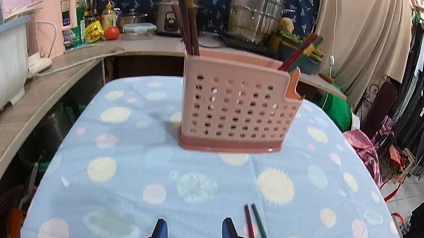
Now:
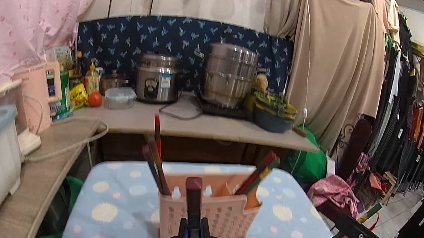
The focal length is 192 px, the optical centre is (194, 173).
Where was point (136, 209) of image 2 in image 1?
[154, 110]
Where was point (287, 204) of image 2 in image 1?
[321, 129]
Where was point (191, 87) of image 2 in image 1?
[213, 27]
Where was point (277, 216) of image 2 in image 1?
[313, 136]
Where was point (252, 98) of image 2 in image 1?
[278, 38]
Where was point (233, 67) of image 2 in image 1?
[259, 3]
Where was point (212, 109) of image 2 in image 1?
[236, 42]
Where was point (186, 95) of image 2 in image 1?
[208, 35]
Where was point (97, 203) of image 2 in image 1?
[108, 107]
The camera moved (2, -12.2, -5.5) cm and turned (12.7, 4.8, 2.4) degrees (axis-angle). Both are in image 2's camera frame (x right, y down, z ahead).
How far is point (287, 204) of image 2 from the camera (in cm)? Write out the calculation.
In image 1: (321, 129)
Lens distortion: too large to triangulate
Depth ≈ 50.6 cm
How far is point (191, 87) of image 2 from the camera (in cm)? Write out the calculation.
In image 1: (213, 27)
Lens distortion: too large to triangulate
Depth ≈ 121.0 cm
